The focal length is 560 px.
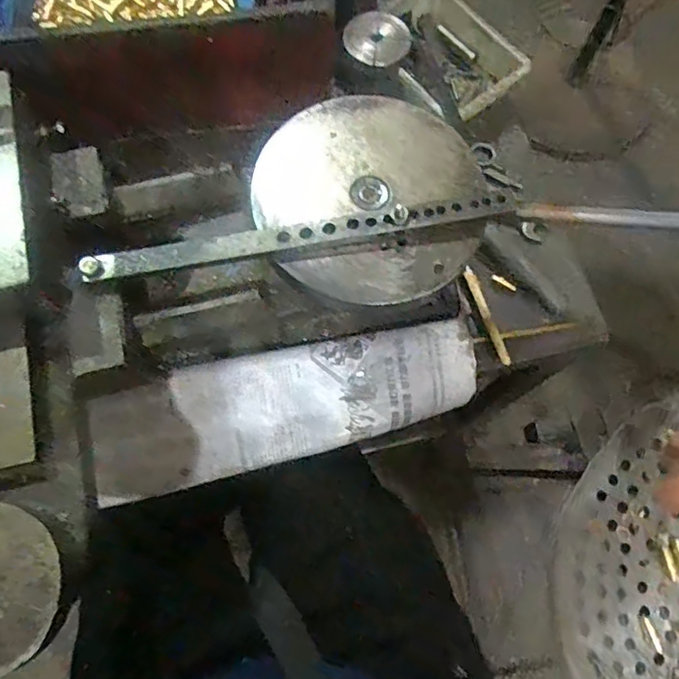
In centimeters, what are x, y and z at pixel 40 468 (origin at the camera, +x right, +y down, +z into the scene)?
(-20.7, 8.9, 38.7)

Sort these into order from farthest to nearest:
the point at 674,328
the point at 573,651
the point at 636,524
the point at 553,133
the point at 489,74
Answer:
the point at 553,133 → the point at 674,328 → the point at 489,74 → the point at 636,524 → the point at 573,651

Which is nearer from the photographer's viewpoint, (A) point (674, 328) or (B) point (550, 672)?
(B) point (550, 672)

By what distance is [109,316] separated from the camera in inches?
16.77

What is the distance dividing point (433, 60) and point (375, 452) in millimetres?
654

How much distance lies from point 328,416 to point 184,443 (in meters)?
0.141

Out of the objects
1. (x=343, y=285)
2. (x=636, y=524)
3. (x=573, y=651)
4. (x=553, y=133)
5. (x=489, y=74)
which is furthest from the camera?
(x=553, y=133)

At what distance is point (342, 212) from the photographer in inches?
17.79

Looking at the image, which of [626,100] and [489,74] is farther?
[626,100]

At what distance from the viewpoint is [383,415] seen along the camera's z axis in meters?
0.541

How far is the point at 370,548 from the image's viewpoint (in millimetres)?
531

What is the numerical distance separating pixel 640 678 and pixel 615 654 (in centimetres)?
2.7

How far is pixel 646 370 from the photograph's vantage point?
121.5 centimetres

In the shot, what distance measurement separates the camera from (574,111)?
1.509m

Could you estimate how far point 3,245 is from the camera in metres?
0.382

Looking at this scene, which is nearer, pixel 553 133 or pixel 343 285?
pixel 343 285

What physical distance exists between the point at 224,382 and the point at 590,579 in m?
0.377

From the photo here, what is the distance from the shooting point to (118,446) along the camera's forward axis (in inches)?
20.47

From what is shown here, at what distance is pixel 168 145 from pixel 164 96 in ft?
0.200

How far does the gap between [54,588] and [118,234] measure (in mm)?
278

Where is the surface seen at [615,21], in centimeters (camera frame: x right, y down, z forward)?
(66.9, -77.1, 135.4)

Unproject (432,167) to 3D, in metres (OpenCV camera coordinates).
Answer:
(0.078, -0.144, 0.470)

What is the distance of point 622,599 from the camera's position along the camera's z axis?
1.654 feet
